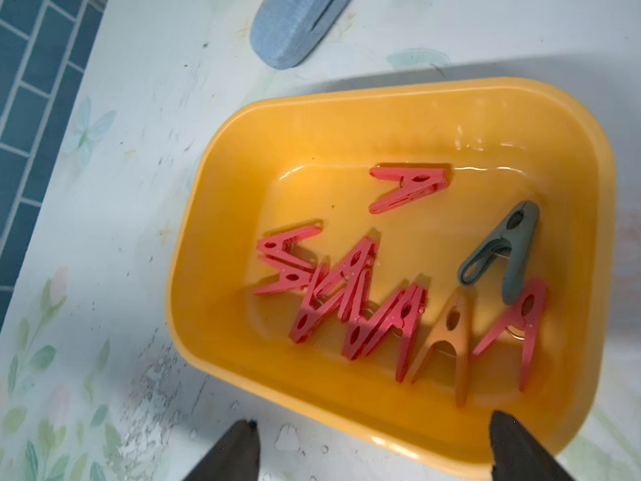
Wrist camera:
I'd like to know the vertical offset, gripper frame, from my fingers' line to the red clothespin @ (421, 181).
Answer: up by 0.7 in
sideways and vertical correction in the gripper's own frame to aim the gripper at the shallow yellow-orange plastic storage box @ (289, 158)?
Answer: left by 2.5 in, up by 0.8 in
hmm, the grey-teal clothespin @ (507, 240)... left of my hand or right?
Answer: right
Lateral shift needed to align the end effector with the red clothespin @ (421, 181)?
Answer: right by 1.5 in
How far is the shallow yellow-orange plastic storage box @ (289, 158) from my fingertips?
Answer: 8.7 in
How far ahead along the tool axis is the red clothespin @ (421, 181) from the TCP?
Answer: 6.4 in
